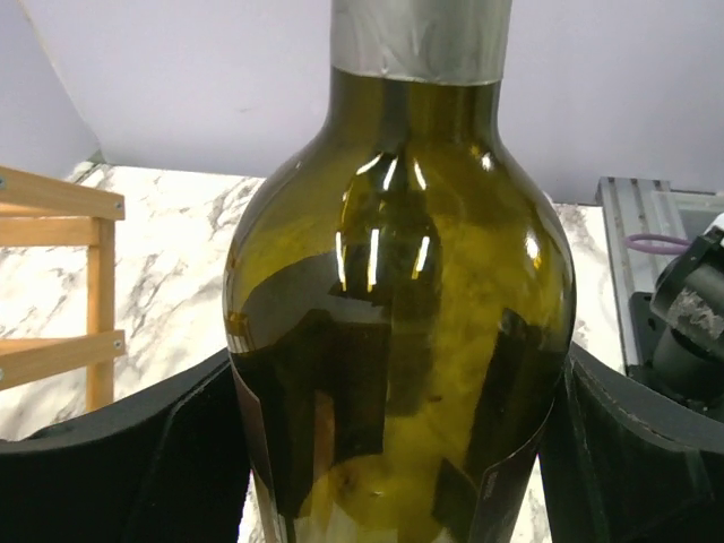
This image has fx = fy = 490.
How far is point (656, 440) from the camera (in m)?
0.068
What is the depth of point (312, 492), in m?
0.095
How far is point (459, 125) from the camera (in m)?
0.080
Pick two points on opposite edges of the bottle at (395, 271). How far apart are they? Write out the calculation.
Real span: about 6.6 cm
Edge pixels: (225, 271), (572, 271)
Span in pixels = 572 - 225 = 347 px
